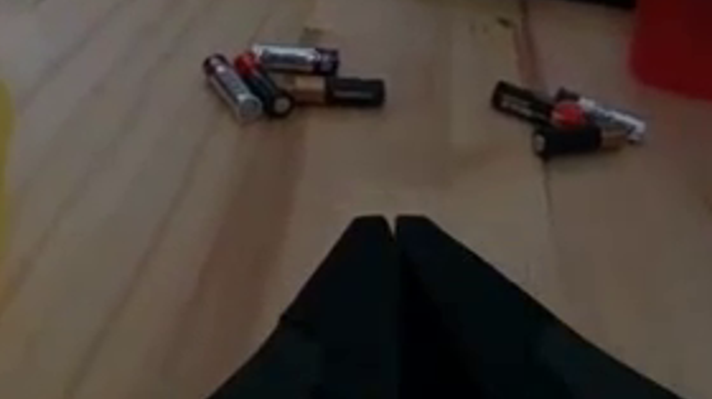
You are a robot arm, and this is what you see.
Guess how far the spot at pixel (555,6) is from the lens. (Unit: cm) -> around 58.0 cm
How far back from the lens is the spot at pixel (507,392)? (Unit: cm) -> around 6.5 cm
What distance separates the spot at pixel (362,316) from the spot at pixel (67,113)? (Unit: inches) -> around 13.8 in
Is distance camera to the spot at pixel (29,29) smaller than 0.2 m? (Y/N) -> N
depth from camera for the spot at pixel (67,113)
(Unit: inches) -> around 15.5 in
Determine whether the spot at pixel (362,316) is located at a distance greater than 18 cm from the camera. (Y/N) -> N
